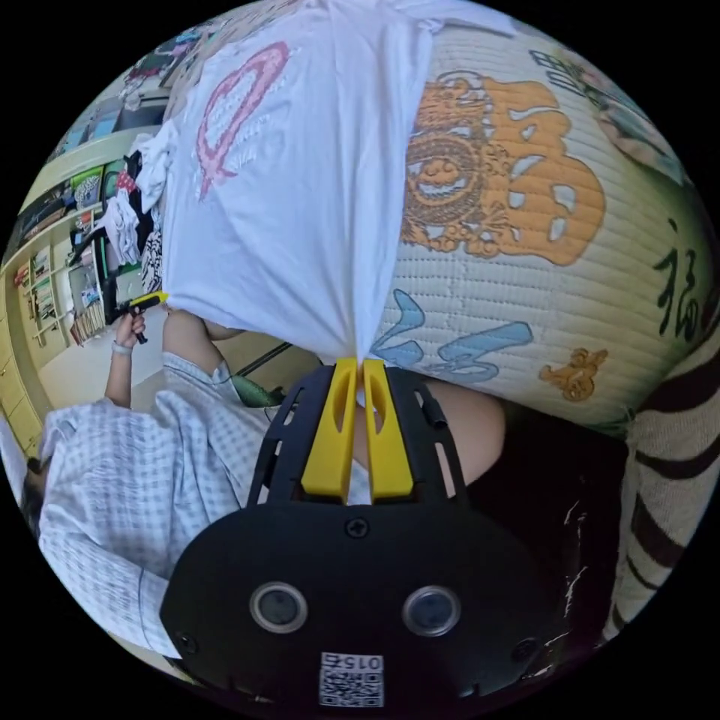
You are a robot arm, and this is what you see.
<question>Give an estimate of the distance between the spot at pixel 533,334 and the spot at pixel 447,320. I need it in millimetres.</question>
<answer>~71 millimetres</answer>
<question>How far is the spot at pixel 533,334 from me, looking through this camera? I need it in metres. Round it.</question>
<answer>I'd say 0.13 metres.</answer>
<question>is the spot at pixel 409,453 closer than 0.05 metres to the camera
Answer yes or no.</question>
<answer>No.</answer>
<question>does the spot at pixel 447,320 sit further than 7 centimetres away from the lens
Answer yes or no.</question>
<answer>Yes.</answer>
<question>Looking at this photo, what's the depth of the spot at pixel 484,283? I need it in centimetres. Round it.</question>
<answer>Somewhere near 13 centimetres.</answer>
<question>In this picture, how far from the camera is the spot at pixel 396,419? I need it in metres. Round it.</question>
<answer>Its depth is about 0.08 metres.</answer>
